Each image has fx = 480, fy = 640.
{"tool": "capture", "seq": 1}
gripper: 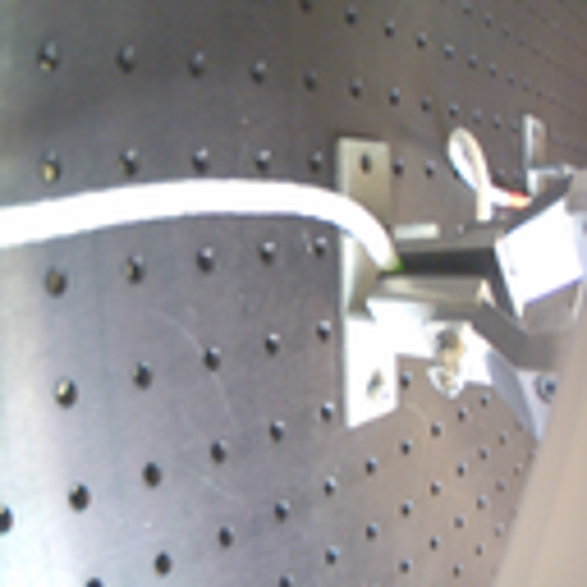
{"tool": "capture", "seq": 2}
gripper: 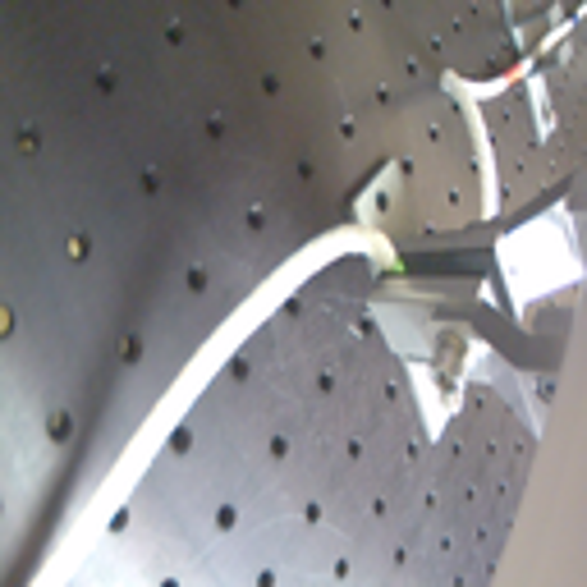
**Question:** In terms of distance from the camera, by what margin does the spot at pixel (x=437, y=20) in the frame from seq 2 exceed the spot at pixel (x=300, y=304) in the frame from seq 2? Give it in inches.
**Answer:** 2.1 inches

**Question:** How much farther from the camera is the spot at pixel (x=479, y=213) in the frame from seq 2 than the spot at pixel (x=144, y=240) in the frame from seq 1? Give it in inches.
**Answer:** 3.3 inches

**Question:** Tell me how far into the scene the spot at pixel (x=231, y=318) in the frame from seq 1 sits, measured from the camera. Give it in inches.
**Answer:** 6.3 inches

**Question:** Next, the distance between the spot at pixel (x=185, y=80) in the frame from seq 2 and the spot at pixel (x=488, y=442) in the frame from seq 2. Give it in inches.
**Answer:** 7.5 inches

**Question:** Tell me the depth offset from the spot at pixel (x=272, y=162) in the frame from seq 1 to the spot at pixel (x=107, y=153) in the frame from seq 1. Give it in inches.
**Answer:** -1.4 inches

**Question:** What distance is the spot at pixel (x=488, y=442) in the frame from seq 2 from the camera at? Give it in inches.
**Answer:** 8.9 inches

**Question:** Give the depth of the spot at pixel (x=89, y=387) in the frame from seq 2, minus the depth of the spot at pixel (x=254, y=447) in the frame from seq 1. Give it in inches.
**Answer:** -2.0 inches

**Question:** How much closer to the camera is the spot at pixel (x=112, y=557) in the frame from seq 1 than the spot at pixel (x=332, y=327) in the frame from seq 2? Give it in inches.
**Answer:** 1.2 inches

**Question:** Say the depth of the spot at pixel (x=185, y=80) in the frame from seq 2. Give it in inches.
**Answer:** 5.2 inches

